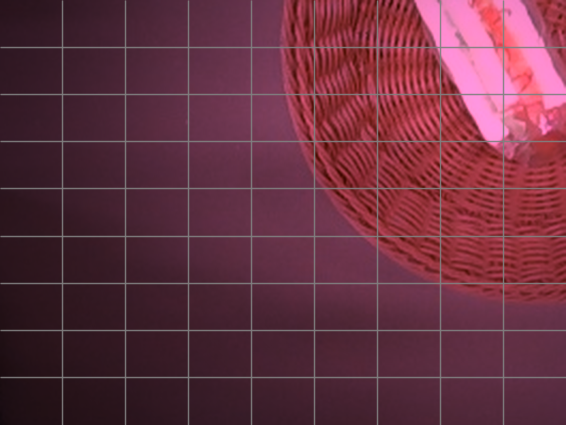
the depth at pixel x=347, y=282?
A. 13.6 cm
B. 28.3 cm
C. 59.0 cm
C
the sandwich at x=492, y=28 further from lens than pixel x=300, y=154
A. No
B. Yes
A
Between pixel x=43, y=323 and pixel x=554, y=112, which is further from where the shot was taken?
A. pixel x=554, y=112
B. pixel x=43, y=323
B
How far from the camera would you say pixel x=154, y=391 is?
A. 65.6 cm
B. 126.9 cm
A
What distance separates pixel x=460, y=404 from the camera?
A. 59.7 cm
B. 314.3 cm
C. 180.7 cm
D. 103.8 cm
A
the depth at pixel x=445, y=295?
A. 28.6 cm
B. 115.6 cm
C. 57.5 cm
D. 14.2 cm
C
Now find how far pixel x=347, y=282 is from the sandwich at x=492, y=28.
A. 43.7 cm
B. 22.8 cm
B
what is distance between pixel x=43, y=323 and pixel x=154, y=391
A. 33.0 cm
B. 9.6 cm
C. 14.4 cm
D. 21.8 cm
B
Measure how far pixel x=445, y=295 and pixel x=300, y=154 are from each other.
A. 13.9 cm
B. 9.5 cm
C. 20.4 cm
A
